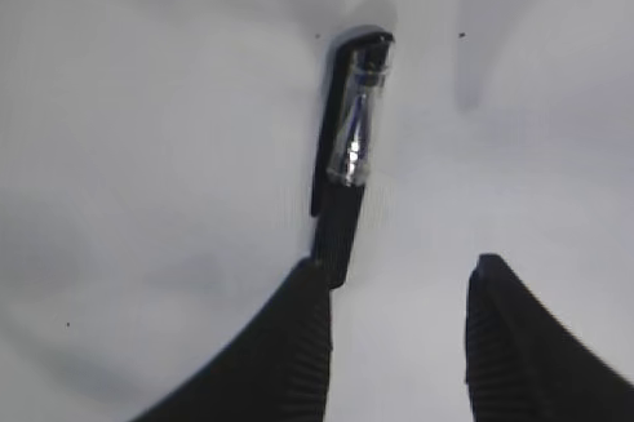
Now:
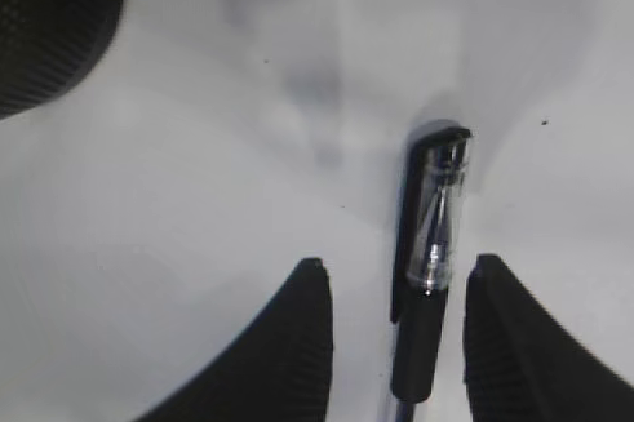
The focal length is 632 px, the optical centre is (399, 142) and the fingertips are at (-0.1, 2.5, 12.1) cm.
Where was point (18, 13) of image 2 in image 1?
out of view
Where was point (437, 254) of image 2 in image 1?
[356, 152]
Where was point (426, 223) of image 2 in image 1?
[347, 122]
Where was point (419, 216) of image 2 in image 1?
[341, 113]
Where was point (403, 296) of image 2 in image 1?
[323, 191]
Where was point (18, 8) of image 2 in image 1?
out of view
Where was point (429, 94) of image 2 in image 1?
out of view
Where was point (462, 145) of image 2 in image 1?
[385, 48]
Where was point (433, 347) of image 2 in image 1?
[348, 238]
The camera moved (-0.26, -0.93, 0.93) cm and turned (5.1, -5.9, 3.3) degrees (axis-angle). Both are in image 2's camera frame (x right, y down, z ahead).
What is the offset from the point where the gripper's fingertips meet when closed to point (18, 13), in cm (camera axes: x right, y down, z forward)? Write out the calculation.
Match in image 1: out of view, so can't triangulate
Depth ≈ 11.5 cm
Right of the camera = (x − centre x) × depth / focal length = (18 − 399) × 11.5 / 632 = -6.9 cm
Down from the camera = (y − centre y) × depth / focal length = (13 − 142) × 11.5 / 632 = -2.3 cm
Offset = (right, down, depth) − fingertips = (-6.9, -2.3, 11.5) − (-0.1, 2.5, 12.1) = (-6.8, -4.8, -0.6) cm
Between the fingers? no
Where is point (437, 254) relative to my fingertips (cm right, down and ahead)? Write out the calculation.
Match in image 1: (356, 152)
Lens distortion: small
Corrected for the turn = (356, 152) rotated by (-5.1, 5.9, -3.3) degrees = (423, 209)
Parallax in y = 209 − 254 = -45 px
Pixels from centre = 209 − 142 = 67 px
Depth = (focal length × move down − pixels from centre × move ahead) / parallax = (632 × (-0.93) − 67 × 0.93) / (-45) = (-587.76 − 62.31) / (-45) = -650.07 / (-45) = 14.4 cm
Right of the camera = (x − centre x) × depth / focal length = (437 − 399) × 14.4 / 632 = 0.9 cm
Down from the camera = (y − centre y) × depth / focal length = (254 − 142) × 14.4 / 632 = 2.6 cm
Offset = (right, down, depth) − fingertips = (0.9, 2.6, 14.4) − (-0.1, 2.5, 12.1) = (1.0, 0.1, 2.3) cm
Between the fingers? no
